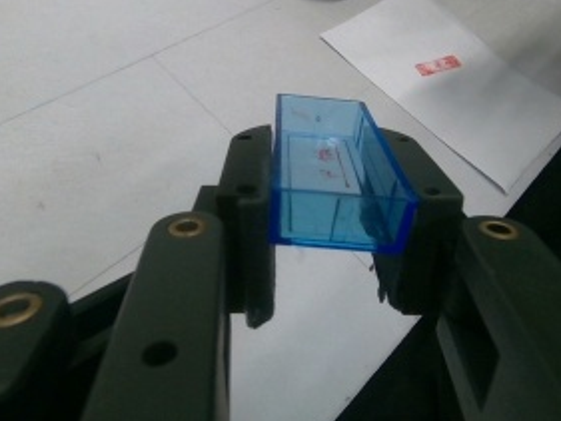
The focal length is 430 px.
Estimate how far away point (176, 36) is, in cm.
25.3
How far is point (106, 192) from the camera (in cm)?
19.5
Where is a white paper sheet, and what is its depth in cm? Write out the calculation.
Position in the image: (488, 110)
Edges: (368, 10), (541, 150)
Size in the image = √((541 − 368)² + (150 − 10)²) = 223 px
True size ≈ 14.7 cm
Distance from the camera = focal length × true size / size in the image = 430 × 14.7 / 223 = 28.3 cm
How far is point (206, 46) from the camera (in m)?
0.253
